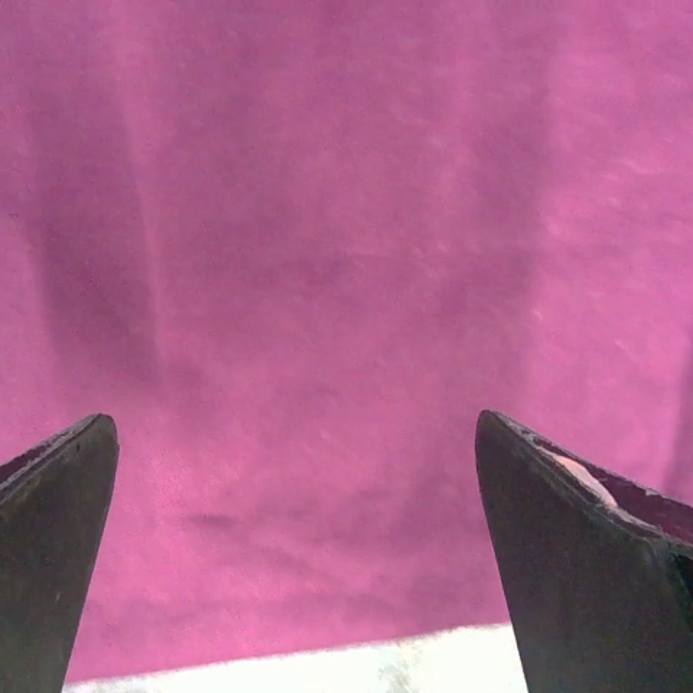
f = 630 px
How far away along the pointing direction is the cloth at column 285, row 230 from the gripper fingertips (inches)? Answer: About 2.6 inches.
